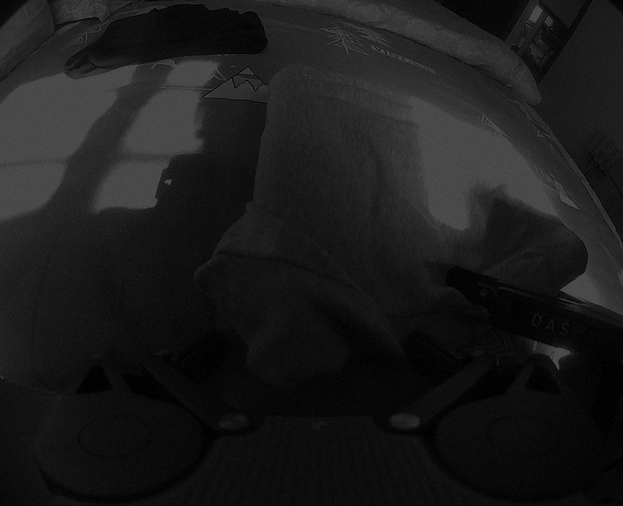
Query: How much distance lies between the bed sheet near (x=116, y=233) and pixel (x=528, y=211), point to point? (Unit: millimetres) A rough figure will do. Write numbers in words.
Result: Two hundred ninety-eight millimetres
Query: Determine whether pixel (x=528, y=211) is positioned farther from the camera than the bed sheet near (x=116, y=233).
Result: Yes
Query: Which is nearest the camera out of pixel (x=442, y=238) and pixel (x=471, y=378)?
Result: Pixel (x=471, y=378)
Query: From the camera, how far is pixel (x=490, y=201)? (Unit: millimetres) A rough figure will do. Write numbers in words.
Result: One hundred eighty-eight millimetres
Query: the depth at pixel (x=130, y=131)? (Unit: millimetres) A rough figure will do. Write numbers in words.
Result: One hundred ninety-six millimetres
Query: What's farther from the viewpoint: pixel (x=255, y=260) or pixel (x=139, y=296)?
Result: Pixel (x=139, y=296)
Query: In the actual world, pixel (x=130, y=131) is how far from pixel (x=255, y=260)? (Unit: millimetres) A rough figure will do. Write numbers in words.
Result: Two hundred nine millimetres
